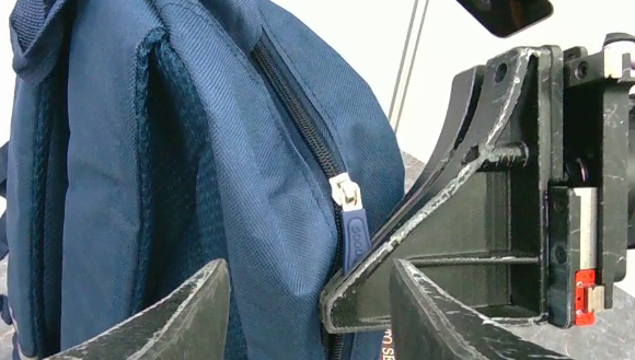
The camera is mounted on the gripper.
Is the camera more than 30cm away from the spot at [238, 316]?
no

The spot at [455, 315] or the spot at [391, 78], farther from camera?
The spot at [391, 78].

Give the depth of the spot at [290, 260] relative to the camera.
Depth: 16cm.

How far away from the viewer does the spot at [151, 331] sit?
9cm.

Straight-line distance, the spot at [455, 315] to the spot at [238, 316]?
The distance is about 9cm.

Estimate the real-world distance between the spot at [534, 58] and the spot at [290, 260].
~11cm

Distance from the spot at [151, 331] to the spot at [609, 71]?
Somewhere around 15cm.

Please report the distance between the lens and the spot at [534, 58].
The camera is 17cm from the spot at [534, 58].

